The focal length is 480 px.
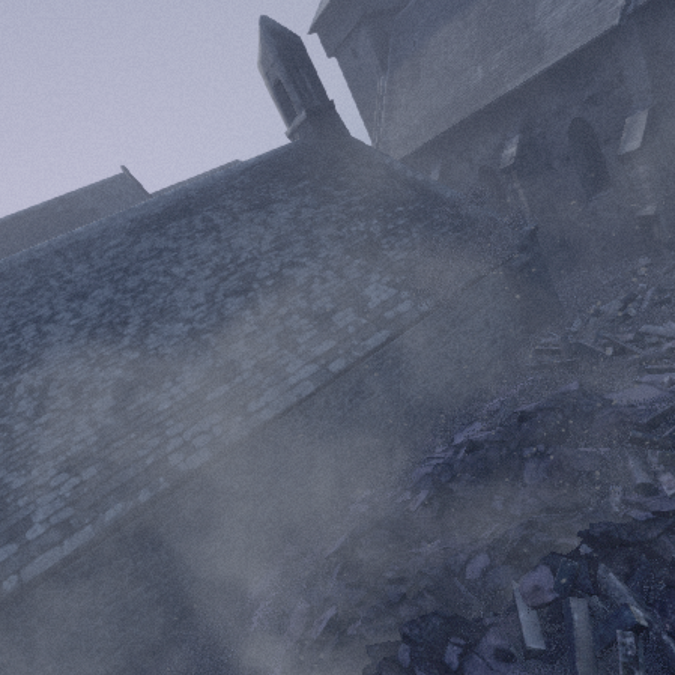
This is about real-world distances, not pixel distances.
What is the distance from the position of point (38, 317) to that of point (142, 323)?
2.72 metres

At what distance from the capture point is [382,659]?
614cm

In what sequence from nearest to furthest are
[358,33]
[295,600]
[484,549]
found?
[484,549] < [295,600] < [358,33]

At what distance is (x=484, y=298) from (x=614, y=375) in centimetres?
434

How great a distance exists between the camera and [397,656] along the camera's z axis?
20.0ft

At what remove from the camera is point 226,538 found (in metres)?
10.2

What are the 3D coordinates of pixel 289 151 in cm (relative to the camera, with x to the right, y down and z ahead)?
(-165, -664, 1788)

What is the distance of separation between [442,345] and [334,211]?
5.67m

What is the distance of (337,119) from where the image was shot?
18.1m

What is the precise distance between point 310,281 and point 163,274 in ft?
13.3

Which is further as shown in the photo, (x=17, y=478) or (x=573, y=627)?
(x=17, y=478)

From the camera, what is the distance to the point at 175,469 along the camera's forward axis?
32.3 ft

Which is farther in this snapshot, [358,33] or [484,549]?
[358,33]

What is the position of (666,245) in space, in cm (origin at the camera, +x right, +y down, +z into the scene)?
(982, -271, 1385)

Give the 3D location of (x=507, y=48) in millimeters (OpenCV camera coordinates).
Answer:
(6028, -10091, 17178)

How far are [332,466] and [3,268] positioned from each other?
10.7 meters

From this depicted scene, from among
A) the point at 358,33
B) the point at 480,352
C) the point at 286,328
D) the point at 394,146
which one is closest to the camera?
the point at 286,328

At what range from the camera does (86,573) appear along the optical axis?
9.07 metres

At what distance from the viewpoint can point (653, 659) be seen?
15.7ft

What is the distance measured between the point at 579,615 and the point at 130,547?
8.04 m

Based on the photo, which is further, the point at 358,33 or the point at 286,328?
the point at 358,33

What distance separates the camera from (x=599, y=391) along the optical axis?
990cm

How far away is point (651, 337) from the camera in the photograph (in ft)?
32.9
